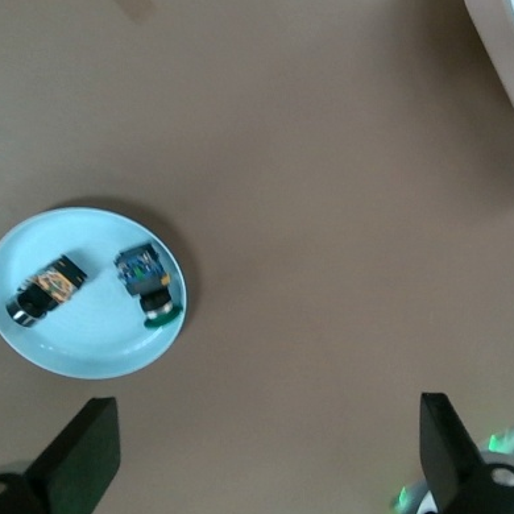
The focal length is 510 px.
gripper has to go right for the plate near (94, 338)?
(A) No
(B) Yes
Answer:
A
What is the forward (approach-axis) distance from the jaw tips to the plate near (94, 338)?
(A) 36.0 cm
(B) 22.4 cm
Answer:
A
